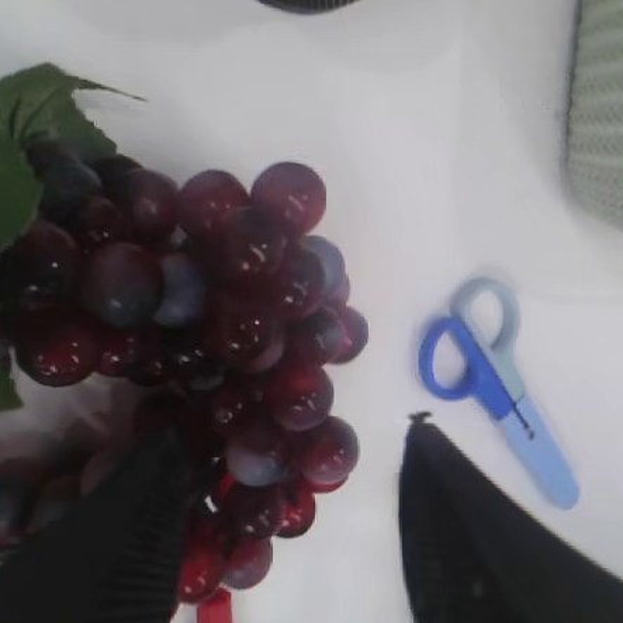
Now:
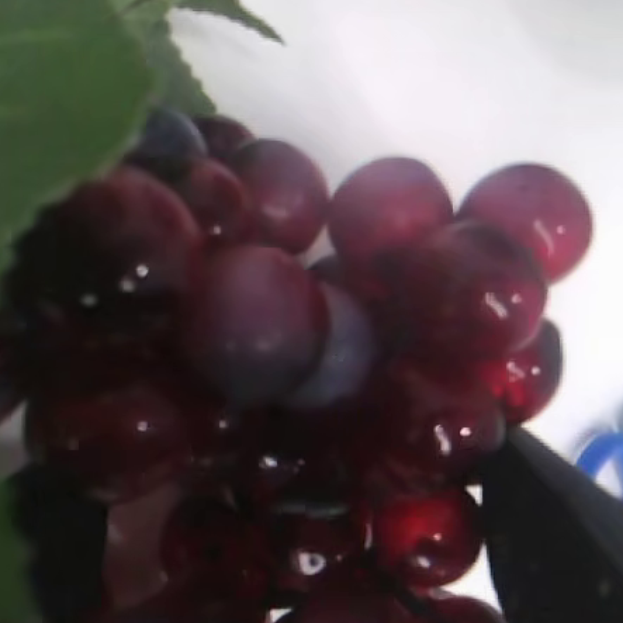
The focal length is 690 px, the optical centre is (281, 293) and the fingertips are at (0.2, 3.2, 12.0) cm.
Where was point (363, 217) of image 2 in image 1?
[191, 210]
